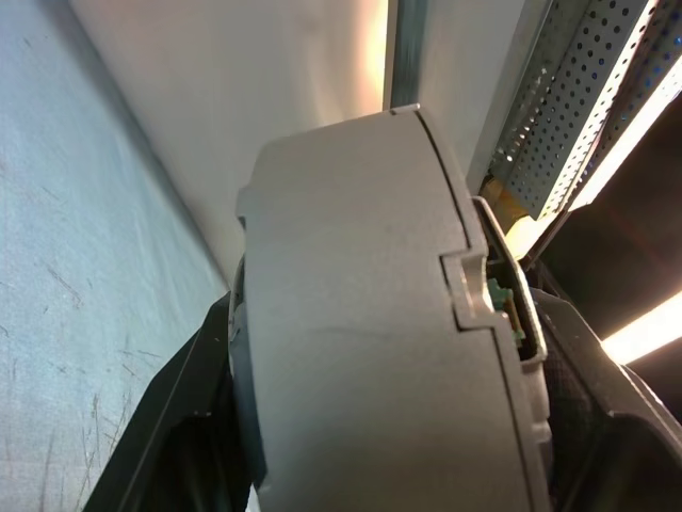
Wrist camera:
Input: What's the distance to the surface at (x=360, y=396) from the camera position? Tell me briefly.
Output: About 6.0 cm from the camera.
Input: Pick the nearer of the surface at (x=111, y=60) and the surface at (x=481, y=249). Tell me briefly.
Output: The surface at (x=481, y=249) is nearer.
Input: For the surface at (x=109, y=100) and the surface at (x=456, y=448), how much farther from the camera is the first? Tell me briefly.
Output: Roughly 47.2 cm.
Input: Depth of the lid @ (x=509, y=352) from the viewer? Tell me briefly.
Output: 6.0 cm or so.
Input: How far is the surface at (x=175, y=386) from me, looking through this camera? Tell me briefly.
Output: It's 6.6 cm away.
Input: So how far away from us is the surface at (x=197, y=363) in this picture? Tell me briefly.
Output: Estimated at 7.0 cm.
